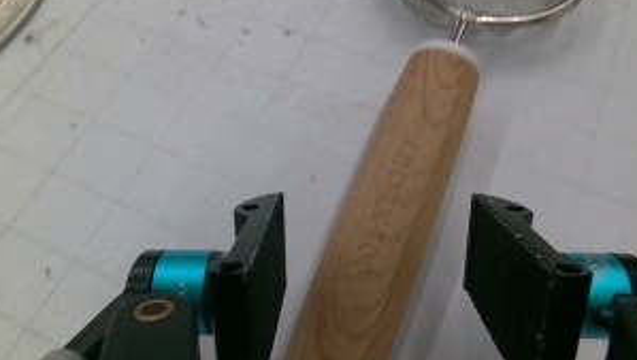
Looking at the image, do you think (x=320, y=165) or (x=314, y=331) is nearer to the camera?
(x=314, y=331)

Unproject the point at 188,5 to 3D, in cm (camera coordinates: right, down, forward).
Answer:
(-4.7, -6.3, 17.2)

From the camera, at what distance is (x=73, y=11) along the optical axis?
173mm

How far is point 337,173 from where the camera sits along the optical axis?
13.6 centimetres

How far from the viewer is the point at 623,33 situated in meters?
0.16

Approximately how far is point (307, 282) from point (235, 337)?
5.3 cm

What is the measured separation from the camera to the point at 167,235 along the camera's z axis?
5.10 inches

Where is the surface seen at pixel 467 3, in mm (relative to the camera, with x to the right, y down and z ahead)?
(53, -63, 167)

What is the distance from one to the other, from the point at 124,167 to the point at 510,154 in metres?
0.12

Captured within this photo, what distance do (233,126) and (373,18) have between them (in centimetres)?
6.4

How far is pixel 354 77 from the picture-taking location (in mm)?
153

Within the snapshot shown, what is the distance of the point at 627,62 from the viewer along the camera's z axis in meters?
0.15

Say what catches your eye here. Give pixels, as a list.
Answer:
- wooden handle (414, 113)

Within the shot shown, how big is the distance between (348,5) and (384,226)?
0.310ft

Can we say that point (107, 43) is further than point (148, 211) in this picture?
Yes

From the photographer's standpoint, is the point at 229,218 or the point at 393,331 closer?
the point at 393,331

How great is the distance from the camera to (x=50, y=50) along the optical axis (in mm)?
165

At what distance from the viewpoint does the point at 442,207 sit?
0.426 ft
